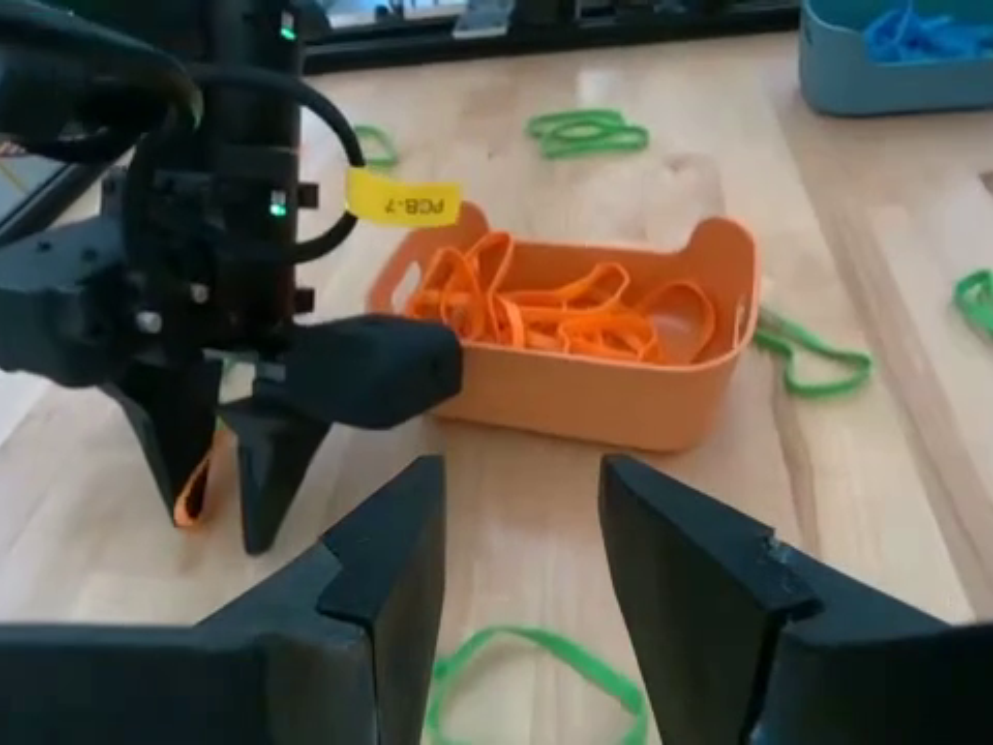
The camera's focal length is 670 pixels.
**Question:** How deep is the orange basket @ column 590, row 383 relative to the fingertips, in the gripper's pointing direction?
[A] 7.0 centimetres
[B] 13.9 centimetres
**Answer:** B

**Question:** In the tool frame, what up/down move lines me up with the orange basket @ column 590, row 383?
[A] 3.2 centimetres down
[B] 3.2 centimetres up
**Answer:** A

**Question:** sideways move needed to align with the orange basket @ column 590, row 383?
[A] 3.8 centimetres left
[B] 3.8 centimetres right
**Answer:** B

